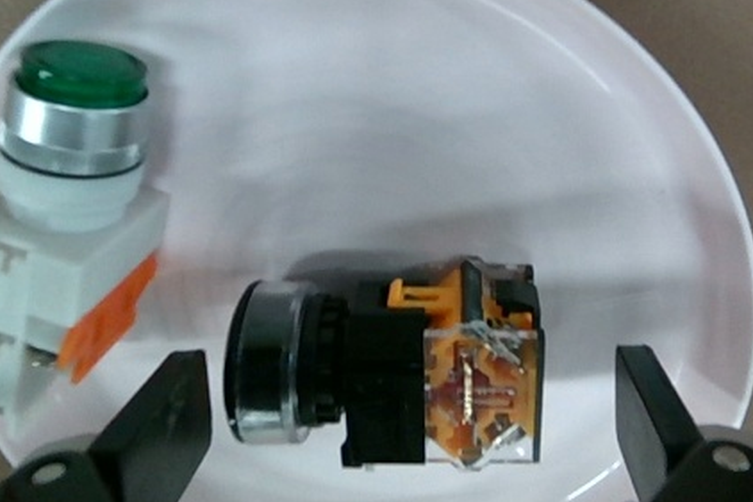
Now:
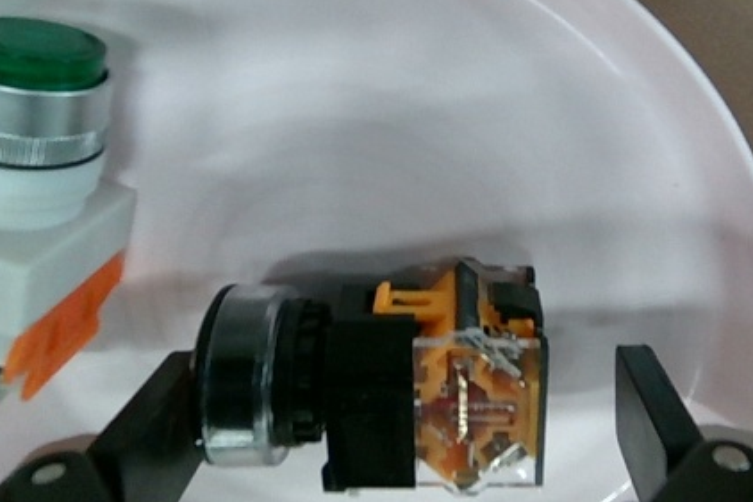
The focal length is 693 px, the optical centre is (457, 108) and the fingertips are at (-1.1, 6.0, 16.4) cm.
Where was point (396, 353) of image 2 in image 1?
[407, 344]
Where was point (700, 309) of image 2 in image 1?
[682, 301]
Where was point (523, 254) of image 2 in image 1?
[522, 253]
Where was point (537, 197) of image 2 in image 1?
[535, 200]
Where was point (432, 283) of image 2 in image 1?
[440, 279]
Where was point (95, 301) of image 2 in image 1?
[133, 295]
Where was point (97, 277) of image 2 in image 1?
[135, 274]
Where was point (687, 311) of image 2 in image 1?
[671, 302]
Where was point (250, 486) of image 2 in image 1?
[277, 462]
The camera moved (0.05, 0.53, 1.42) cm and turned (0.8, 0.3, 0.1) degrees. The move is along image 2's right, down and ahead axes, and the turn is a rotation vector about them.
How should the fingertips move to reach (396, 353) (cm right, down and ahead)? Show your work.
In image 1: (407, 344)
Lens distortion: small
Corrected for the turn = (407, 344) rotated by (-0.8, -0.3, -0.1) degrees = (404, 355)
Shift in x = 404 - 396 = 8 px, too small to triangulate
Estimated depth: about 13.1 cm
Right of the camera = (x - centre x) * depth / focal length = (396 - 457) * 13.1 / 693 = -1.2 cm
Down from the camera = (y - centre y) * depth / focal length = (353 - 108) * 13.1 / 693 = 4.6 cm
Offset = (right, down, depth) - fingertips = (-1.2, 4.6, 13.1) - (-1.1, 6.0, 16.4) = (-0.1, -1.4, -3.3) cm
If I closed now, would that point be between the fingertips? maybe
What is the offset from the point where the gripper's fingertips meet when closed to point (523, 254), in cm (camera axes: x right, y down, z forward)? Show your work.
In image 1: (522, 253)
Lens distortion: small
Corrected for the turn = (522, 253) rotated by (-0.8, -0.3, -0.1) degrees = (519, 263)
Shift in y = 263 - 254 = 9 px, too small to triangulate
Estimated depth: about 15.1 cm
Right of the camera = (x - centre x) * depth / focal length = (523 - 457) * 15.1 / 693 = 1.4 cm
Down from the camera = (y - centre y) * depth / focal length = (254 - 108) * 15.1 / 693 = 3.2 cm
Offset = (right, down, depth) - fingertips = (1.4, 3.2, 15.1) - (-1.1, 6.0, 16.4) = (2.5, -2.8, -1.3) cm
If I closed now, would that point be between the fingertips? no
